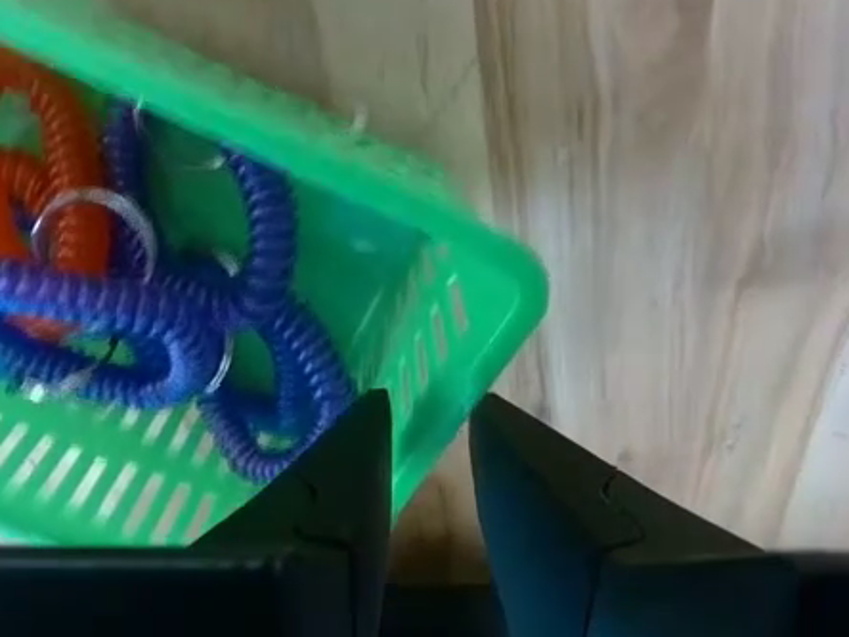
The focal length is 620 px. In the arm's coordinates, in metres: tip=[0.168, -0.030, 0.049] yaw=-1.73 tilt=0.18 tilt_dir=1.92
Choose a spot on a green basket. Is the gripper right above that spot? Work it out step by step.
Green basket: at (67, 471)
Spot straight below the gripper: (428, 428)
Error right in the image ≈ -0.090 m
Error up in the image ≈ -0.036 m
Image right, in the arm's axes = (cos(yaw), sin(yaw)) = (cos(-1.73), sin(-1.73)) = (-0.159, -0.987)
Image up, in the arm's axes = (-sin(yaw), cos(yaw)) = (0.987, -0.159)
Move = error right × image right + error up × image up = -0.090 × (-0.159, -0.987) + (-0.036) × (0.987, -0.159) = (-0.021, 0.095) m
New position = tip + move = (0.168, -0.030) + (-0.021, 0.095) = (0.147, 0.065) m
Length of the move = √((-0.021)² + 0.095²) = 0.097 m
Lined up (within 0.02 m)? 0.097 ≥ 0.02, so no
